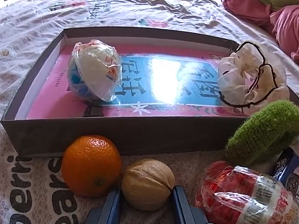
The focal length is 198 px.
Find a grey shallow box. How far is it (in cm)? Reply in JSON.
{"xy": [62, 138], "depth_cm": 12.7}
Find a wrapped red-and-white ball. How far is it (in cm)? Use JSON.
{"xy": [250, 206], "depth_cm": 8.6}
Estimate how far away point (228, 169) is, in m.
0.11
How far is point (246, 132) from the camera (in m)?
0.11
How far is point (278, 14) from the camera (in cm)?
55.3
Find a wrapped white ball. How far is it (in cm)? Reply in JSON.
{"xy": [95, 70], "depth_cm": 14.8}
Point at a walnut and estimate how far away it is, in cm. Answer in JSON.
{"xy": [147, 185], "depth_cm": 11.0}
